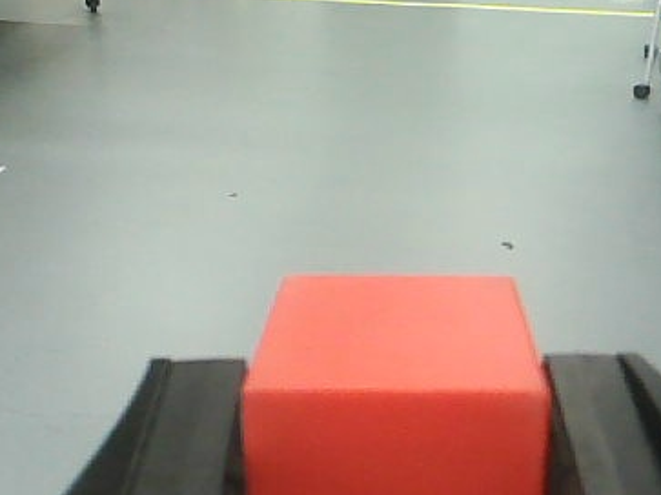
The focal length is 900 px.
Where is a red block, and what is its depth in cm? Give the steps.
Pixel: (399, 403)
Endpoints: (246, 457), (545, 457)
Span in the image = 545 - 246 = 299 px
True span ≈ 3.2 cm
Distance = focal length * true span / span in the image = 900 * 3.2 / 299 = 9.6 cm
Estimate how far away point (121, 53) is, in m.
3.398
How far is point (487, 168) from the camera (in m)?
2.520
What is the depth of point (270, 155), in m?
2.589
